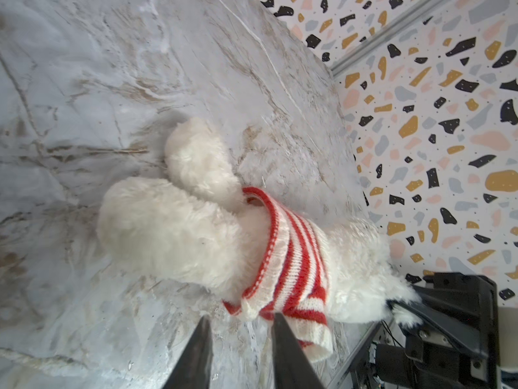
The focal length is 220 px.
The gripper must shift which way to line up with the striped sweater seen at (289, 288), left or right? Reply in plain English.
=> Horizontally, the striped sweater seen at (289, 288) is offset from the gripper to the right.
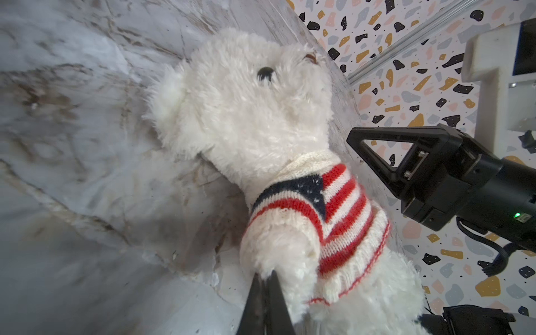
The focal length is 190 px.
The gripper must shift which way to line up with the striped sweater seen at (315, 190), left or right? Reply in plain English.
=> Horizontally, the striped sweater seen at (315, 190) is offset from the gripper to the right.
